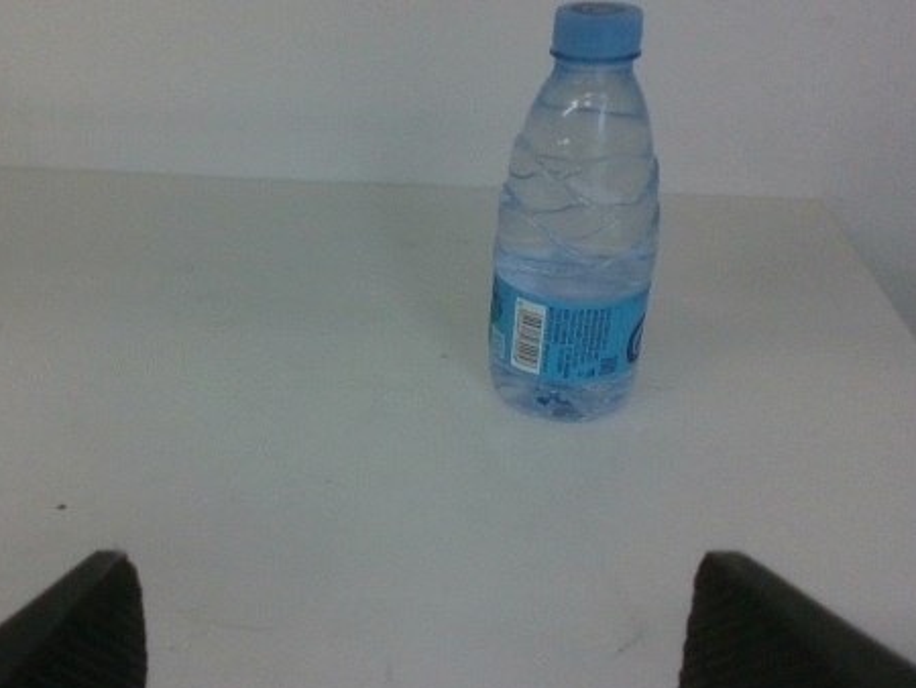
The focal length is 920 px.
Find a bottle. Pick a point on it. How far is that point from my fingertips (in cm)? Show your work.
Where the fingertips would meet: at (421, 613), depth ≈ 11.9 cm
Bottle: at (581, 204), depth ≈ 33.3 cm
Forward = object depth - fingertip depth = 33.3 - 11.9 = 21.4 cm
Right of the fingertips ≈ 7.0 cm
Down from the fingertips ≈ -9.0 cm
Distance = √(forward² + right² + down²) = √(21.4² + 7.0² + (-9.0)²) = 24.2 cm
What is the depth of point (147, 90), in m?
0.627
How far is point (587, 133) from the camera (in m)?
0.321
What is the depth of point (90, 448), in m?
0.383
